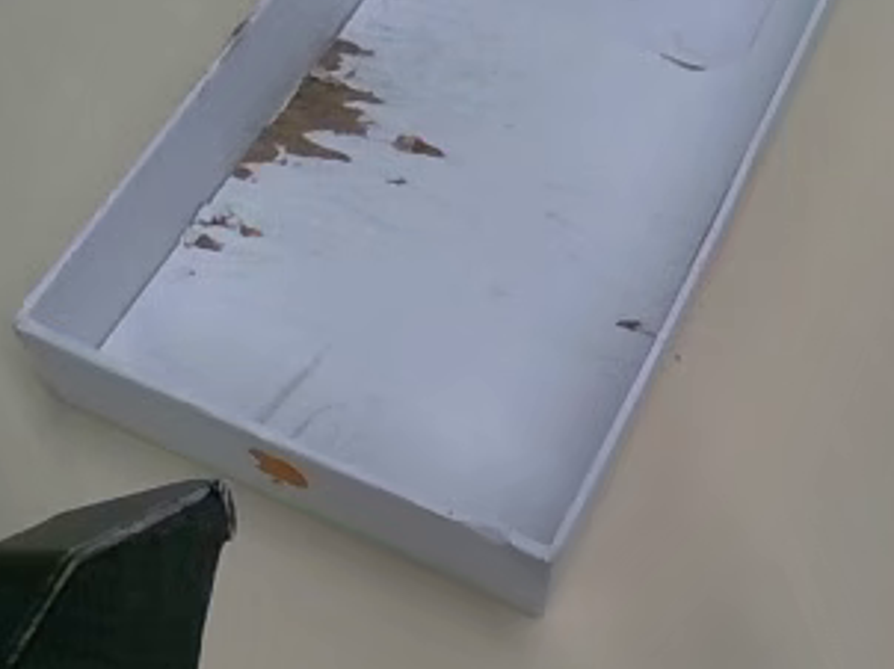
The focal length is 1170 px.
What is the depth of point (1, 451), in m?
0.20
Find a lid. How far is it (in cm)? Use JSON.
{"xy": [463, 152], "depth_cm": 24.4}
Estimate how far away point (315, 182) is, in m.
0.23
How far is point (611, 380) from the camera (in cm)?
21.9
